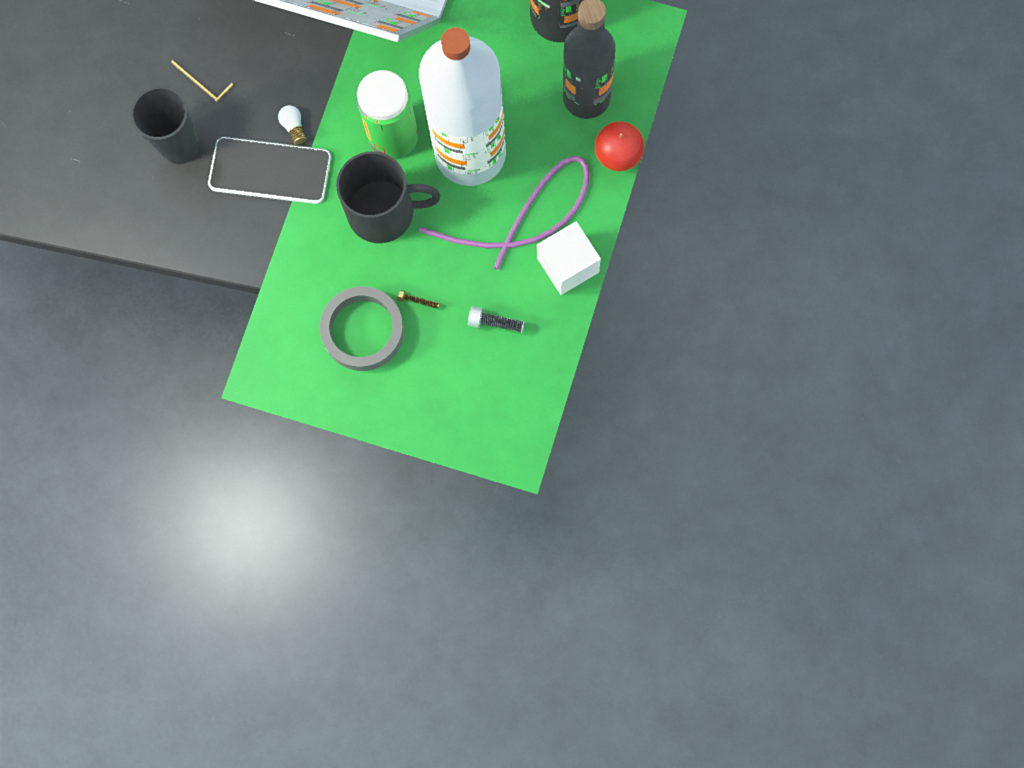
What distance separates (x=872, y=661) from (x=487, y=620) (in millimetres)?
599

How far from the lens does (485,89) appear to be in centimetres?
163.2

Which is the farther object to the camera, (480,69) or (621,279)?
(621,279)

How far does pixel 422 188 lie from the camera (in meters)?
1.779

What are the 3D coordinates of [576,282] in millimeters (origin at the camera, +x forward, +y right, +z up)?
(1820, 77, 122)

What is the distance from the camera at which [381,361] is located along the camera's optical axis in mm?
1798

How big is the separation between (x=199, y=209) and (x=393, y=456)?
0.684 metres

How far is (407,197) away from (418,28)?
0.203 meters

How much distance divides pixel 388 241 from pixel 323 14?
0.930 ft

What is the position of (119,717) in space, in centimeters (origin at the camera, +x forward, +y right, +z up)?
(235.3, -60.9, -51.8)

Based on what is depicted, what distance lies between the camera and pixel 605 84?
1800 mm

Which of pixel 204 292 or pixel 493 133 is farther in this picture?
pixel 204 292

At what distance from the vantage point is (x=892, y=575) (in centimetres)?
237.4

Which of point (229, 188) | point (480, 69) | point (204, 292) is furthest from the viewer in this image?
point (204, 292)

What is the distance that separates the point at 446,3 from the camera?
1.914m

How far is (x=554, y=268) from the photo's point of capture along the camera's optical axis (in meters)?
1.783

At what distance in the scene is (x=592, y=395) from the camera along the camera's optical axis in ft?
8.037

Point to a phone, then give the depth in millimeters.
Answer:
(270,170), 1868 millimeters
